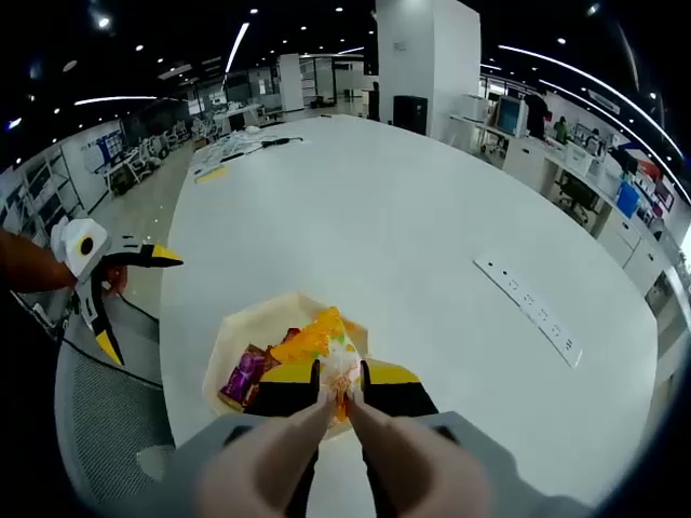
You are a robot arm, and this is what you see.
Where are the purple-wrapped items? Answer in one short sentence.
The purple-wrapped items are in the cream-coloured container on the white table.
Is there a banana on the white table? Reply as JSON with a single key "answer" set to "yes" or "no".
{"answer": "no"}
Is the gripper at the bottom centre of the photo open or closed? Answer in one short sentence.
It is closed on an orange and white wrapper.
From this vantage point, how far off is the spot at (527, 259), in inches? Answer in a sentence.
The z-distance from the camera to the spot at (527, 259) is 14.7 inches.
